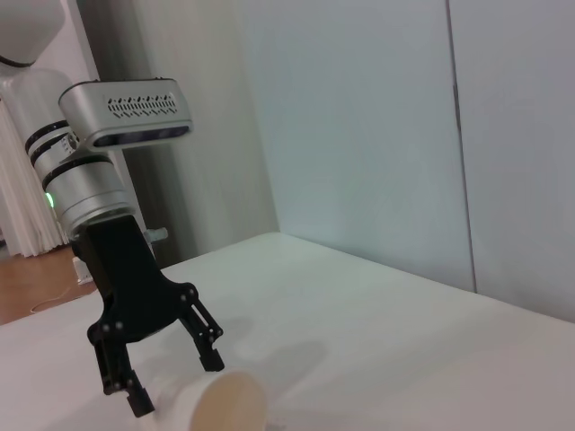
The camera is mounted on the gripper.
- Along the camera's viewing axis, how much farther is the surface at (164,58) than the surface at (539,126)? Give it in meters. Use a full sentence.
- Relative to the surface at (539,126), the surface at (164,58) is further back by 0.938 metres.
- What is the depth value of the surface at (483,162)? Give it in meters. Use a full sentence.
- The estimated depth of the surface at (483,162) from the camera is 0.528 metres.
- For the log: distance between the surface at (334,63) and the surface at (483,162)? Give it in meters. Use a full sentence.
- Going straight from the surface at (334,63) to the surface at (483,162) covers 0.230 metres.
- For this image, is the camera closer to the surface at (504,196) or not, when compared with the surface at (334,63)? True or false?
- True.
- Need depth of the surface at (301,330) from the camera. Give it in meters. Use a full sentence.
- In this image, the depth of the surface at (301,330) is roughly 0.581 metres.
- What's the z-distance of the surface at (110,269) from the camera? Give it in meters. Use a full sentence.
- The estimated depth of the surface at (110,269) from the camera is 0.379 metres.
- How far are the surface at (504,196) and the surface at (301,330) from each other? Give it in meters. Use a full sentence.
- distance from the surface at (504,196) to the surface at (301,330) is roughly 0.246 metres
